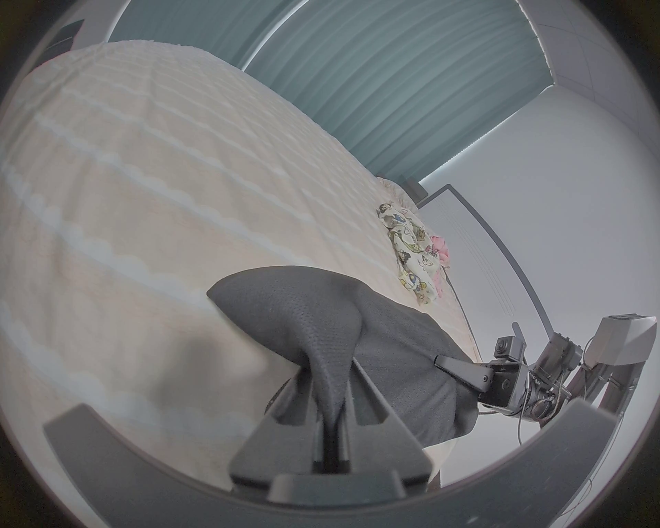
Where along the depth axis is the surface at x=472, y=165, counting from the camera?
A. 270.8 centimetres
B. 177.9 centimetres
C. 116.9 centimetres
C.

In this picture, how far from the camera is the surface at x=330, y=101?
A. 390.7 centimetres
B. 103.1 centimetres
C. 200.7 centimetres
B.

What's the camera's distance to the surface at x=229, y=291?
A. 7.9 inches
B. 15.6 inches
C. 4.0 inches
C.

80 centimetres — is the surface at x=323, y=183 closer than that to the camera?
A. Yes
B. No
A.

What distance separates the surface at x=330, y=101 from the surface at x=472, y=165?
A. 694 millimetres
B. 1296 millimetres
B.

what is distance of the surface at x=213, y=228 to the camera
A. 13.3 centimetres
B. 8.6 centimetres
A.

